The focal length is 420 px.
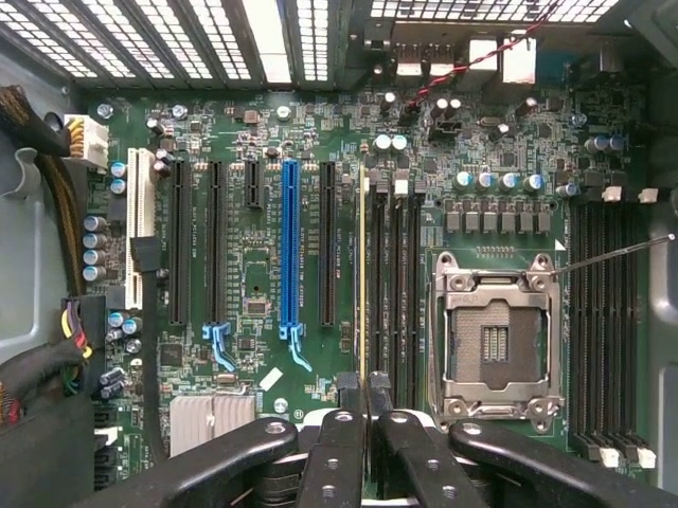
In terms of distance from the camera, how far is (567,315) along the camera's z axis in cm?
24.0

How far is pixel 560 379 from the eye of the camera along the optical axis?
239 millimetres

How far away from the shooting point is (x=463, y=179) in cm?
23.2

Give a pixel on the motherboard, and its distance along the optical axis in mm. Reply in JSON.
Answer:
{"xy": [254, 274], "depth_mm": 236}

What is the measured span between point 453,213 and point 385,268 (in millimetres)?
49

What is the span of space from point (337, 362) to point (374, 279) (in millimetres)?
51

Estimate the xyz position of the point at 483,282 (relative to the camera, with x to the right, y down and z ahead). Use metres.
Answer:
(0.083, 0.013, 0.236)

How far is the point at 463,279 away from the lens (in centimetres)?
23.3

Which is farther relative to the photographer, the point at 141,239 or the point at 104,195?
the point at 104,195

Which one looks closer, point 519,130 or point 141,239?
point 141,239

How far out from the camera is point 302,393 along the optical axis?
236mm

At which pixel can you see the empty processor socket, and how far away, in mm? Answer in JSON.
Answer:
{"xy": [499, 340], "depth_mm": 237}

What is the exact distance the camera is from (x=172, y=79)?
0.737ft

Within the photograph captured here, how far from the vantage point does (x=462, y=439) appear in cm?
9.7

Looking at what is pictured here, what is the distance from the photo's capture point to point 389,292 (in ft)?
0.772

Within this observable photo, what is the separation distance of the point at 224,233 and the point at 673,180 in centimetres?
25.2

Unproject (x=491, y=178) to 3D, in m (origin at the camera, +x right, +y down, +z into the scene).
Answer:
(0.088, -0.047, 0.239)

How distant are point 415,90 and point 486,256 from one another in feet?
0.340

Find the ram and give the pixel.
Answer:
(362, 274)
